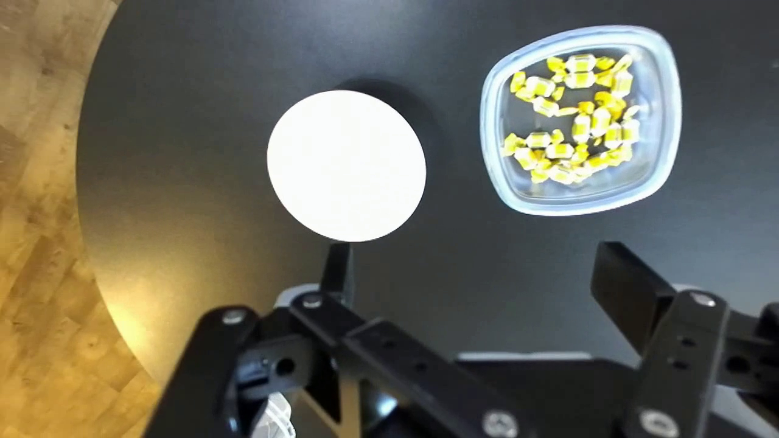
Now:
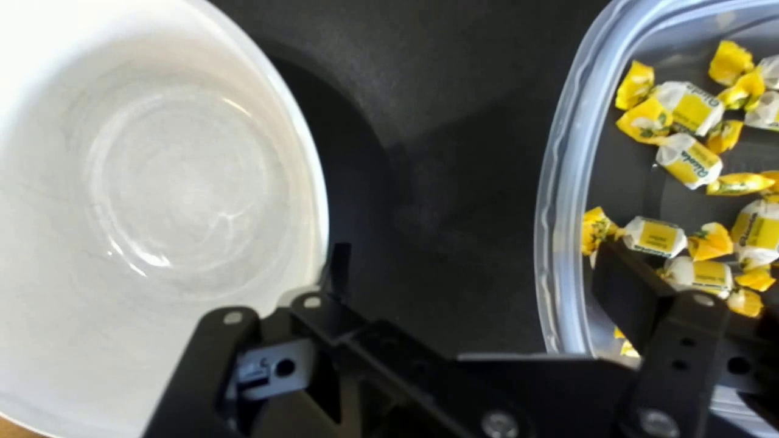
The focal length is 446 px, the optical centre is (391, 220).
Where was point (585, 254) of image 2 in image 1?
[510, 154]
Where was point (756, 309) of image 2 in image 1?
[582, 161]
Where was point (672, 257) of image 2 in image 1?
[546, 146]
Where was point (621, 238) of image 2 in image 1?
[526, 145]
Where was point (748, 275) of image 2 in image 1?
[578, 148]
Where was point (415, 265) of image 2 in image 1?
[441, 165]
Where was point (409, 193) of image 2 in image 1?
[434, 136]
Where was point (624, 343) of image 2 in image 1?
[531, 183]
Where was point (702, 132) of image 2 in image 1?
[547, 95]
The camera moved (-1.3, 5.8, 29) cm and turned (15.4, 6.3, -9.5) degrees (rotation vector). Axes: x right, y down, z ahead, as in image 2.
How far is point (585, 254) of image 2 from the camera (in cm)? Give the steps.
In image 1: (510, 154)
Lens distortion: small
Corrected for the turn = (510, 154) rotated by (-15.4, -6.3, 9.5) degrees = (458, 290)
Shift in x = 458 - 585 = -127 px
Pixels from centre = 458 - 391 = 67 px
Depth = (focal length · move right - pixels from centre · move ahead) / shift = (446 · (-1.3) - 67 · 29) / (-127) = (-579.8 - 1943) / (-127) = -2522.8 / (-127) = 19.9 cm
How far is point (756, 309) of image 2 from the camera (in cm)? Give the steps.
In image 1: (582, 161)
Lens distortion: small
Corrected for the turn = (582, 161) rotated by (-15.4, -6.3, 9.5) degrees = (525, 309)
Shift in x = 525 - 756 = -231 px
Pixels from centre = 525 - 391 = 134 px
Depth = (focal length · move right - pixels from centre · move ahead) / shift = (446 · (-1.3) - 134 · 29) / (-231) = (-579.8 - 3886) / (-231) = -4465.8 / (-231) = 19.3 cm
